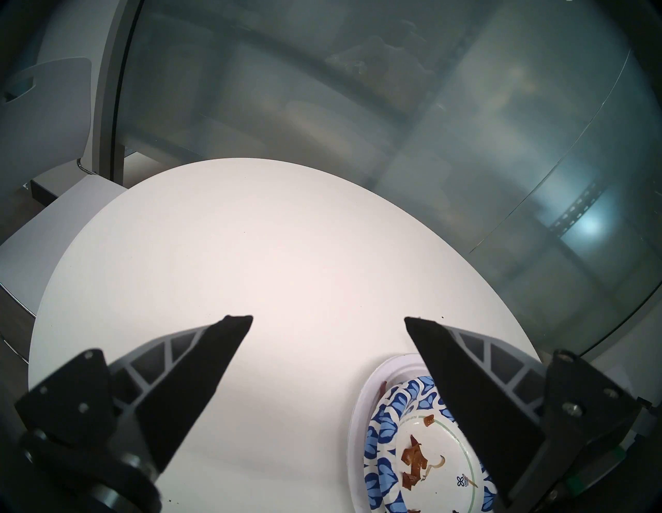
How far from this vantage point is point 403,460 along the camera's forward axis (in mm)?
223

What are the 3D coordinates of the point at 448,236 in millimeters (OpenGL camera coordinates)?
(441, 67, -911)

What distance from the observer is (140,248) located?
10.42 inches

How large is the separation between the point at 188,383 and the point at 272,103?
2.629 ft

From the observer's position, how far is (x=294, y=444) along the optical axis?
20.2 centimetres

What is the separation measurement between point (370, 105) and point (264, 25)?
359 millimetres

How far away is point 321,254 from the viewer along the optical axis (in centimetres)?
41.0

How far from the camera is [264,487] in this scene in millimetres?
167

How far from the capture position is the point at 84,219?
0.516 meters

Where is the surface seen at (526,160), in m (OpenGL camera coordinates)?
(0.610, 0.292, -0.690)

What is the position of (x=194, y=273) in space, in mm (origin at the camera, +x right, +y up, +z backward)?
(-154, -21, -278)

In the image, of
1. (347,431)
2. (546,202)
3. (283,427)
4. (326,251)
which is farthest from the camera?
(546,202)

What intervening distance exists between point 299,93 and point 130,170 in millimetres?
807

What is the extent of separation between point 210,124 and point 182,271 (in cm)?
67.7

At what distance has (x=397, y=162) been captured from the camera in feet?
2.555

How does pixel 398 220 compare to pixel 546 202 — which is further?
pixel 546 202

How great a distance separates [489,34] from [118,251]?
0.903 metres

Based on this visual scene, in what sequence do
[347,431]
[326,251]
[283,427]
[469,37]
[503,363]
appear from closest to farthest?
[503,363]
[283,427]
[347,431]
[326,251]
[469,37]

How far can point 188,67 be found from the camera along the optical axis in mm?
630

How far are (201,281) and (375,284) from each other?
26.5 centimetres

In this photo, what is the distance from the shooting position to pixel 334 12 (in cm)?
53.3

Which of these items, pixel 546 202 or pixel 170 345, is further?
pixel 546 202
